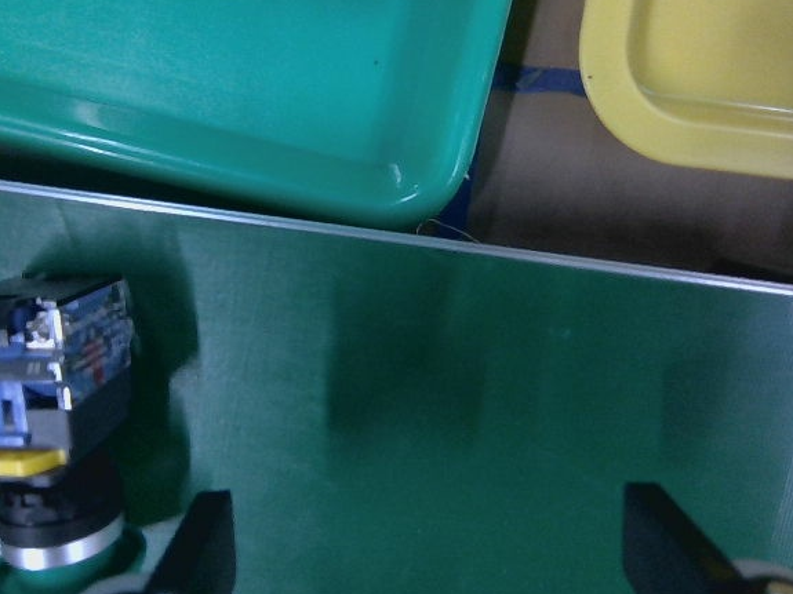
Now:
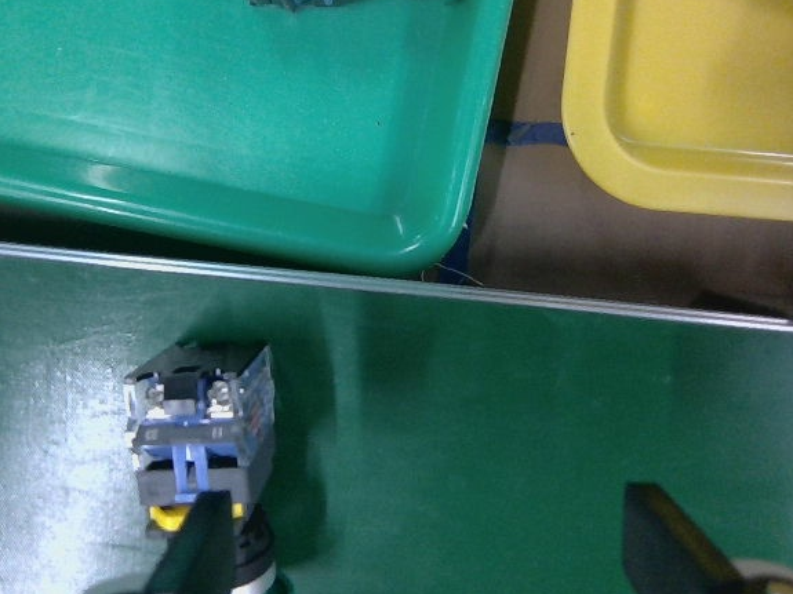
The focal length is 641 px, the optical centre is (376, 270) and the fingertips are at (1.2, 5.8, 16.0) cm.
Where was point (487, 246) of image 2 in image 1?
[489, 201]
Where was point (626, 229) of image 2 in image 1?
[642, 186]
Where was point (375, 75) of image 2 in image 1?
[374, 7]
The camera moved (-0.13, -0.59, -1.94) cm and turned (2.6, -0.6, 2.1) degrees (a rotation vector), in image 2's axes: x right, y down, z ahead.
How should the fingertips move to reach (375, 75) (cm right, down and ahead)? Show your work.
Same point in image 1: (374, 7)
Lens distortion: small
With the camera's turn undone = (374, 7) rotated by (-2.6, 0.6, -2.1) degrees = (372, 41)
Parallax in y = 41 - 75 = -34 px
Pixels from centre = 41 - 270 = -229 px
Depth = (focal length * move down - pixels from centre * move ahead) / parallax = (641 * (-0.59) - (-229) * (-1.94)) / (-34) = (-378.19 - 444.26) / (-34) = -822.45 / (-34) = 24.2 cm
Right of the camera = (x - centre x) * depth / focal length = (375 - 376) * 24.2 / 641 = 0.0 cm
Down from the camera = (y - centre y) * depth / focal length = (75 - 270) * 24.2 / 641 = -7.4 cm
Offset = (right, down, depth) - fingertips = (0.0, -7.4, 24.2) - (1.2, 5.8, 16.0) = (-1.2, -13.2, 8.2) cm
Is that point where the fingertips would close? no
